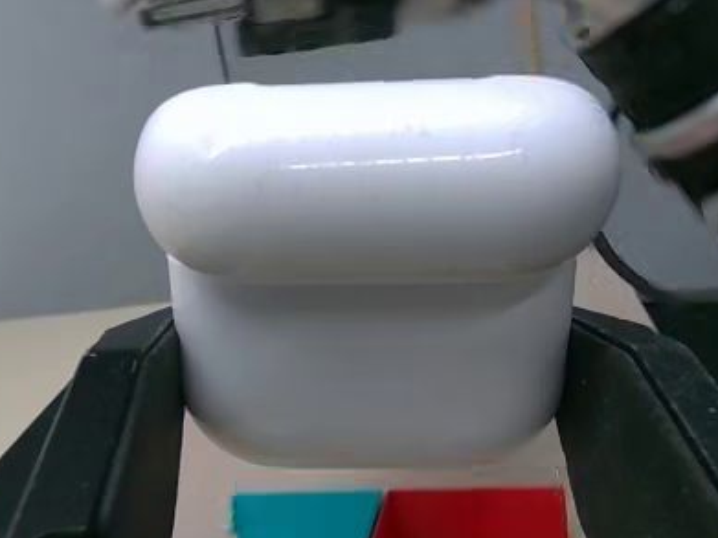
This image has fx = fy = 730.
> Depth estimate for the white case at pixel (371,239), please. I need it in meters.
around 0.073 m
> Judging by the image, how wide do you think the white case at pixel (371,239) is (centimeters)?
around 4.7 cm
